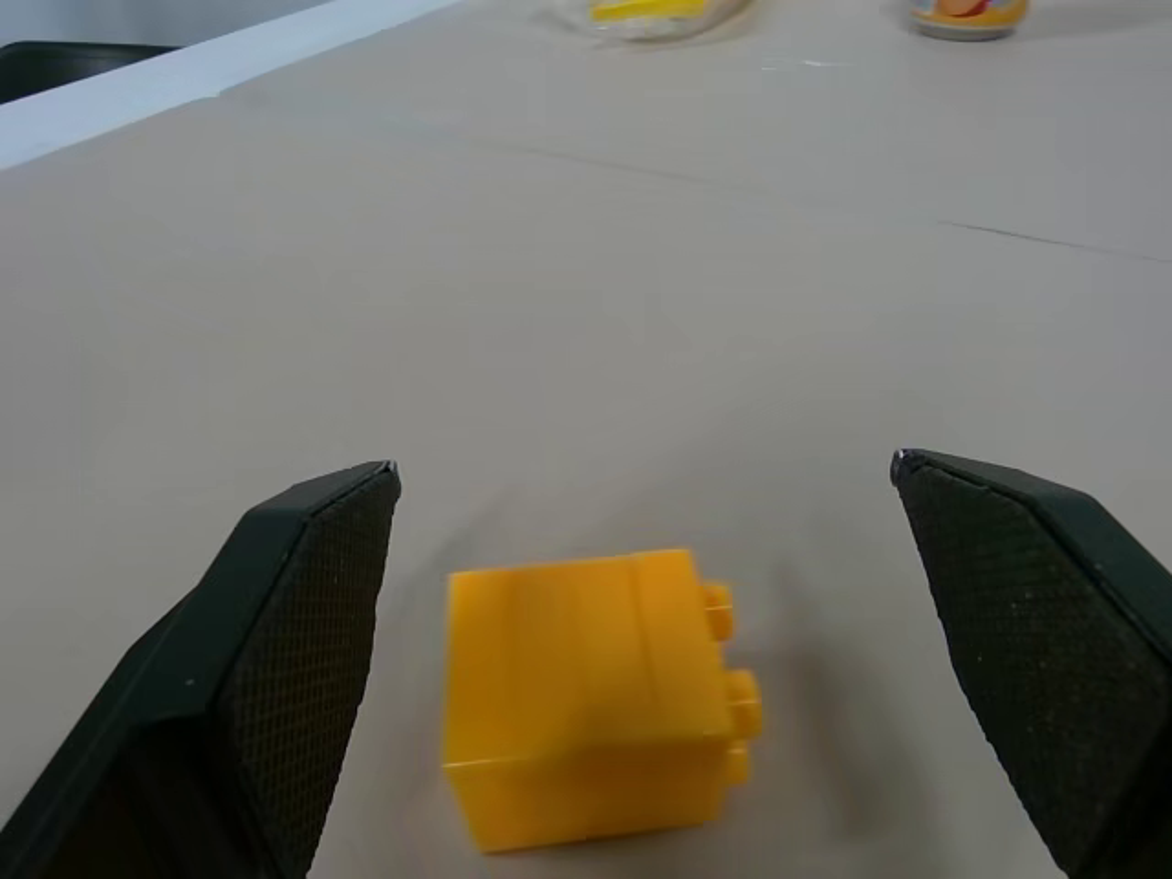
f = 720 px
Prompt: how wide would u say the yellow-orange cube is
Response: 4.6 centimetres

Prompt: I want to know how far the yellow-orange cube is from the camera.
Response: 10.1 centimetres

